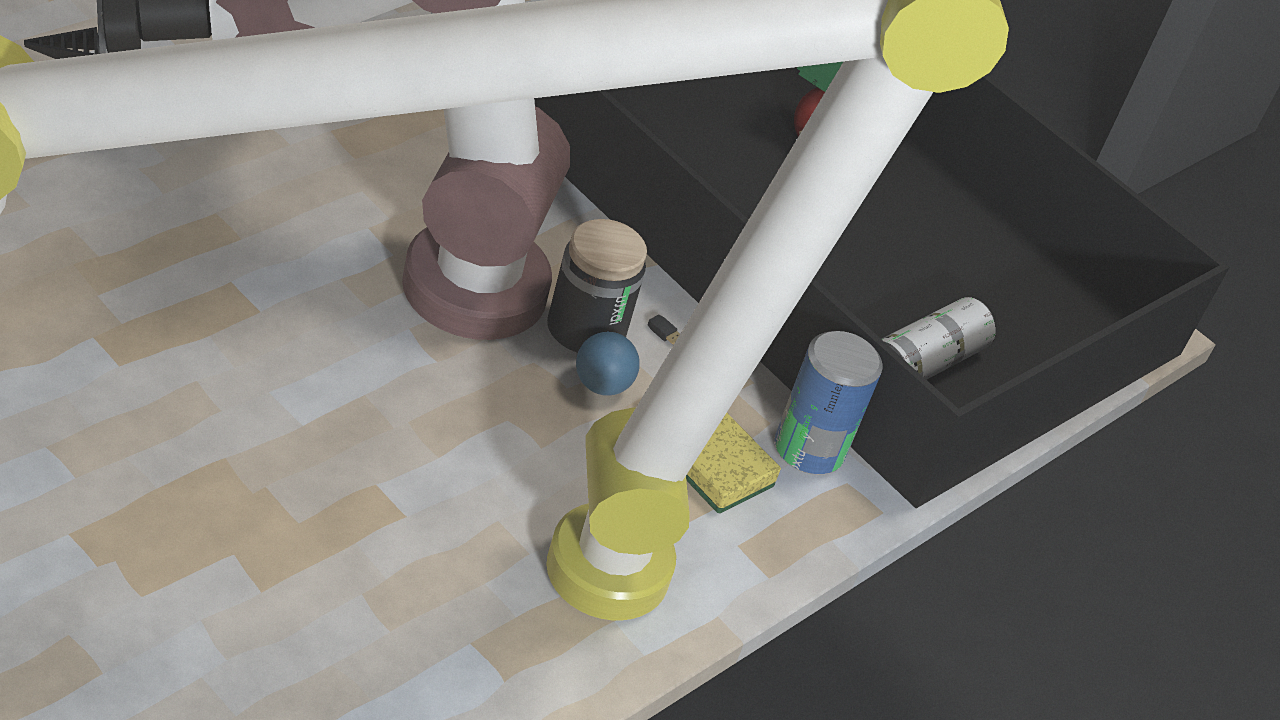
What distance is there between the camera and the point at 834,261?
202.1 centimetres

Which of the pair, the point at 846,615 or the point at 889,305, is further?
the point at 846,615

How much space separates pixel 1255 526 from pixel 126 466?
5.691 ft

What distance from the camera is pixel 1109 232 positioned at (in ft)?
6.702

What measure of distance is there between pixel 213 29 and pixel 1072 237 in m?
0.881

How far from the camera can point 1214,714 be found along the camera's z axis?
256.4 cm

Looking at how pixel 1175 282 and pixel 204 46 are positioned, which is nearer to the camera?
pixel 204 46

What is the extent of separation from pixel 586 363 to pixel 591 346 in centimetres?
1.6

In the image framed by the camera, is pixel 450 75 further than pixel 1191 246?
No

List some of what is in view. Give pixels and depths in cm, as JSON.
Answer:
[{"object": "can", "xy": [945, 336], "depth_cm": 189.8}, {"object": "jar", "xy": [597, 282], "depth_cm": 179.0}]

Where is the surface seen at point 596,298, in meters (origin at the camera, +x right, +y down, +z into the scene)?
(-0.038, -0.054, 1.799)

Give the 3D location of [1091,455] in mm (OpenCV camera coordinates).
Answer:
(633, 134, 2855)

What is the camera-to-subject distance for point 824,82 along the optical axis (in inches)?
81.77

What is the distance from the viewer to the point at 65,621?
1.533 metres

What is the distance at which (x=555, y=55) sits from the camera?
1272mm

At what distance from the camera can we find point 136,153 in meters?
1.919

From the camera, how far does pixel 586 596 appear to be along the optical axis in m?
1.625

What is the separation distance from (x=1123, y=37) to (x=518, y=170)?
2.188m
